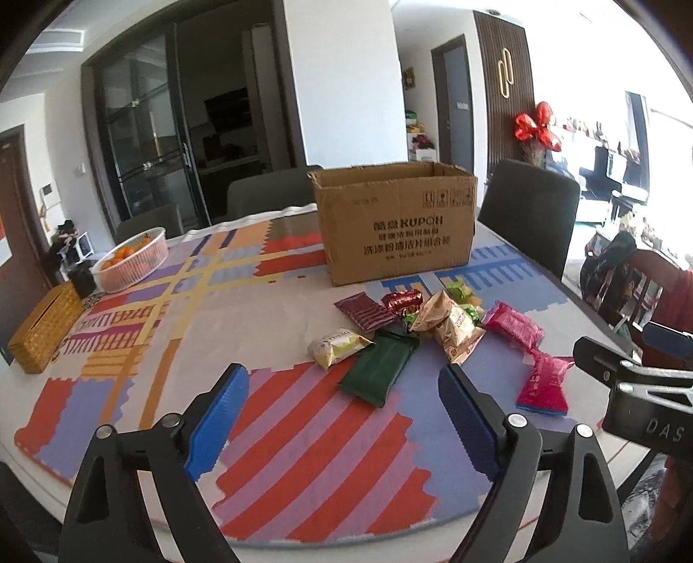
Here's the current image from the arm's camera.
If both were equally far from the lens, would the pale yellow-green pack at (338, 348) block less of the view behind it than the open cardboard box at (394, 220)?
yes
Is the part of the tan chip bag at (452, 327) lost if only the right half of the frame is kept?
no
